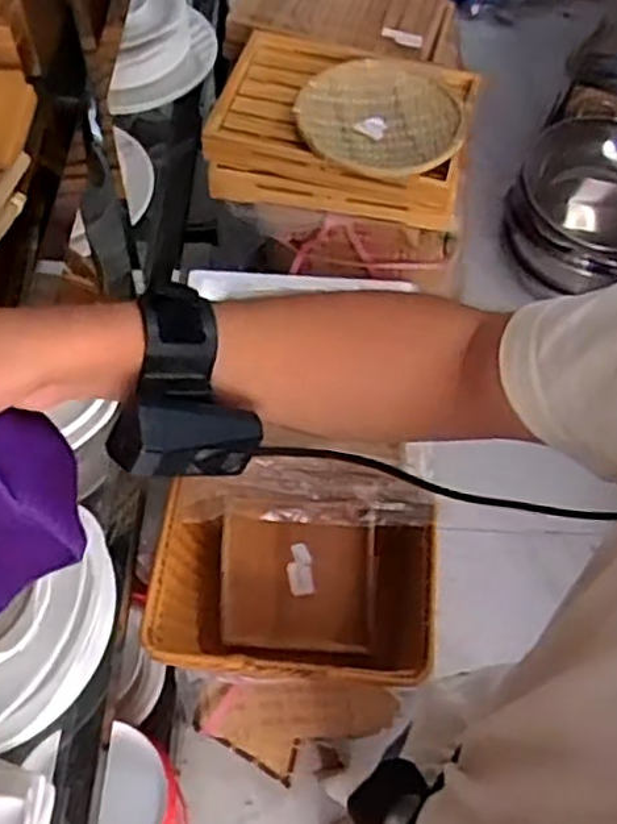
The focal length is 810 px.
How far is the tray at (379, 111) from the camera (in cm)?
122.4
